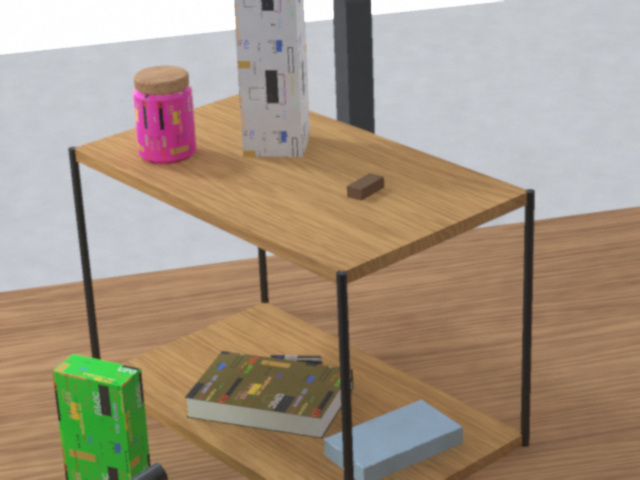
lens-to-block at pixel (365, 186) distance:
1.70 m
front-most of the book at pixel (268, 394), the spot at (515, 217):
the book at pixel (268, 394)
the block at pixel (365, 186) ↔ the box at pixel (396, 440) distance:
0.30 m
the jar at pixel (164, 115) depth value:
1.78 m
viewer distance to the box at pixel (396, 440):
1.79 m
sensor-to-spot at (325, 345) distance:
2.05 m
